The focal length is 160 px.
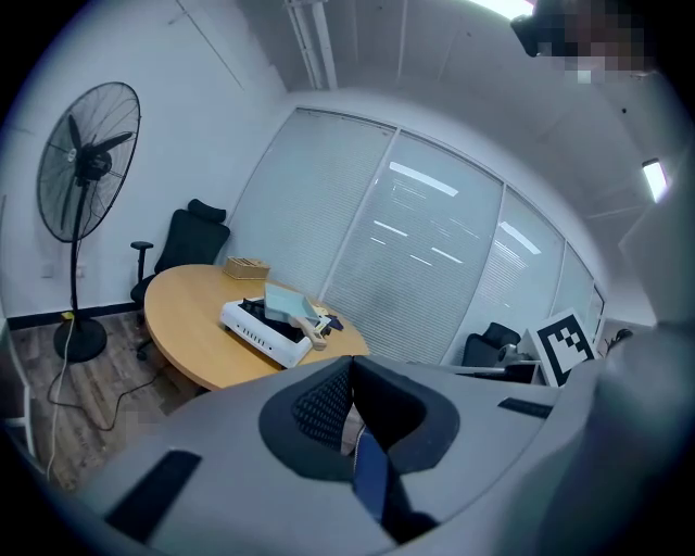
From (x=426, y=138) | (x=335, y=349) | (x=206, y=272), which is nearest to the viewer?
(x=335, y=349)

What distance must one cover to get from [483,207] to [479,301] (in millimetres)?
753

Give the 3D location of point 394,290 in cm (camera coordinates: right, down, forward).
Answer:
(32.2, 9.7, 113.4)

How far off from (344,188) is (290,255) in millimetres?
663

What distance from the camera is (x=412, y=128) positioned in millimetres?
1082

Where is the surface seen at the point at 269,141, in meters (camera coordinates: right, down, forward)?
(-0.765, -1.307, 1.226)

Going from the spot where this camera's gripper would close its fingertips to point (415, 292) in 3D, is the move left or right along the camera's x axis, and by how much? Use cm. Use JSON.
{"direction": "right", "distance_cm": 46.4}

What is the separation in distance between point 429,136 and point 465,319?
155.7 cm

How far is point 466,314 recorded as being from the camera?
108.1 centimetres

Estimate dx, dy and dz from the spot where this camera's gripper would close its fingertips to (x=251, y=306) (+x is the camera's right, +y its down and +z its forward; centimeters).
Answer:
(-29.4, 3.5, 32.5)

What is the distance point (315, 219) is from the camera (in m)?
1.186

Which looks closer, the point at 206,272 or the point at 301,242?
the point at 206,272

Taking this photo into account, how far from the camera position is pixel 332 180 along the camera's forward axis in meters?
1.171

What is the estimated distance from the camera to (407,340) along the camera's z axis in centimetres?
112.7

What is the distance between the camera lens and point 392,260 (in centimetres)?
113.4

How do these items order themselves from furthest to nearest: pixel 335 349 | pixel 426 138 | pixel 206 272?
pixel 426 138
pixel 206 272
pixel 335 349

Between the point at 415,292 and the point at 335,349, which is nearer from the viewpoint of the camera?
the point at 335,349

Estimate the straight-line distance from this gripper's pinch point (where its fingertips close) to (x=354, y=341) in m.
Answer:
0.670

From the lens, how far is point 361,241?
1.156 metres

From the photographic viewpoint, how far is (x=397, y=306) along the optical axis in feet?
3.714

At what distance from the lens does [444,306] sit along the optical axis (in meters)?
1.100

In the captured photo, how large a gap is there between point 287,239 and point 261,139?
1.096m

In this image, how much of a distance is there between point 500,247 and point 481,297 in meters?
0.445

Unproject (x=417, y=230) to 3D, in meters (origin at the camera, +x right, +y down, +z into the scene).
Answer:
(0.494, -0.334, 1.113)

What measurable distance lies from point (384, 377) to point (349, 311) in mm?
1108

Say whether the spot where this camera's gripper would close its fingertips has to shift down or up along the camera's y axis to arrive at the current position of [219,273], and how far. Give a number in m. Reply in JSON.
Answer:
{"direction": "up", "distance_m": 0.073}
